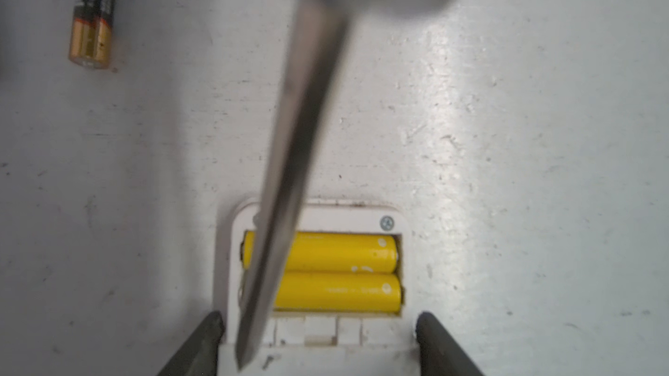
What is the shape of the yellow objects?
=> Cylindrical.
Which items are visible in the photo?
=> A white device with two yellow batteries, a long metallic tool, additional batteries at the upper left, and dark gripper fingers are visible on a pale surface.
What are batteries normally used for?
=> They are normally used to supply electrical power to devices.
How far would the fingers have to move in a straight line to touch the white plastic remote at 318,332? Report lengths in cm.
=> 1.1 centimeters.
